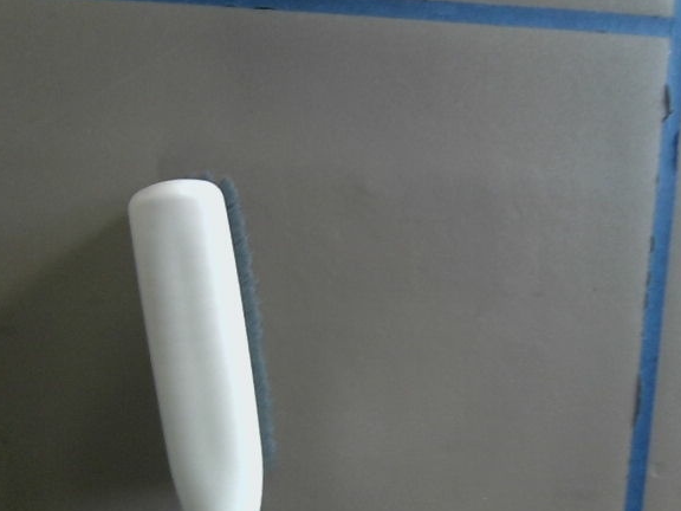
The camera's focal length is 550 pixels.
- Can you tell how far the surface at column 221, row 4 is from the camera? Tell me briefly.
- The camera is 10.7 inches from the surface at column 221, row 4.
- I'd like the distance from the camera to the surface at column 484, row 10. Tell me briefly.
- Close to 10.8 inches.
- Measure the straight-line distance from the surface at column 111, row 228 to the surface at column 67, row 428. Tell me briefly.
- Somewhere around 4.2 inches.
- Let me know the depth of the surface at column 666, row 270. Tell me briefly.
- Somewhere near 11.2 inches.
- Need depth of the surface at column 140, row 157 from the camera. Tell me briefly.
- It's 10.9 inches away.
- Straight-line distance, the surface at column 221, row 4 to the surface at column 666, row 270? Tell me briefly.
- The distance is about 10.5 inches.
